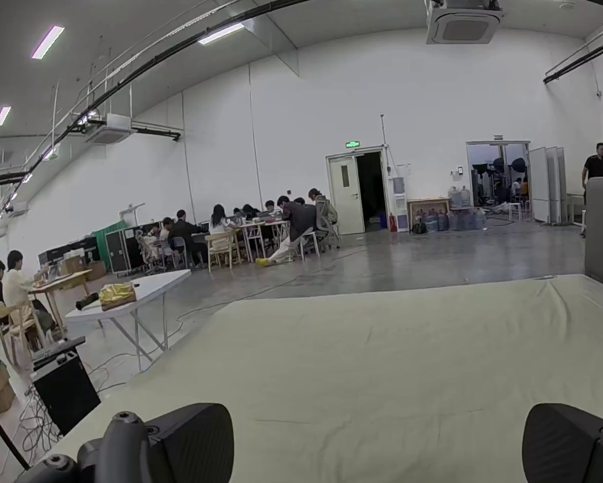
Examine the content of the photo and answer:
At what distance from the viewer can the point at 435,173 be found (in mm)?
6316

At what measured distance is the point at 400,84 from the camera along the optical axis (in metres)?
6.206

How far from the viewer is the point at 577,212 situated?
14.516ft

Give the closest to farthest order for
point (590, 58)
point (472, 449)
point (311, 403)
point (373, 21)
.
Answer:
point (472, 449), point (311, 403), point (590, 58), point (373, 21)

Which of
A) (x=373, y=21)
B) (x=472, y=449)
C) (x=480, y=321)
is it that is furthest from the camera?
(x=373, y=21)

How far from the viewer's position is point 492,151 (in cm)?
595.8

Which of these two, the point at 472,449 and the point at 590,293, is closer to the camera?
the point at 472,449

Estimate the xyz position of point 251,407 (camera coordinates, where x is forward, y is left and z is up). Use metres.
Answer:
(0.688, 0.154, -0.429)

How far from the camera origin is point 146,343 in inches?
97.98

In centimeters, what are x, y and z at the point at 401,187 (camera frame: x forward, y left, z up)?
(650.0, -232.4, 131.6)

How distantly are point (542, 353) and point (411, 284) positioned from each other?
250.1 centimetres

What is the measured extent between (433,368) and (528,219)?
748.0 centimetres

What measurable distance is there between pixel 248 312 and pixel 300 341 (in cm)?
50.6

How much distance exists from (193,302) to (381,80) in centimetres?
636.9

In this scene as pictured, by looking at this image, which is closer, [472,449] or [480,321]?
[472,449]

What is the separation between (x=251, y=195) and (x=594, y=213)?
7662 mm

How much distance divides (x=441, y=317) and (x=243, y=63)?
8679 mm

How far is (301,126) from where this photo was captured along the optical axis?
719.3cm

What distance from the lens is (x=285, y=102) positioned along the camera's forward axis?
7.227 m

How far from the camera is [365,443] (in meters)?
0.483

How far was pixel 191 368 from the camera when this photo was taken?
945mm

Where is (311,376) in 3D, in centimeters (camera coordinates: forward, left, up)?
(78.2, -1.5, -38.8)

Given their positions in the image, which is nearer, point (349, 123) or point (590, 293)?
point (590, 293)
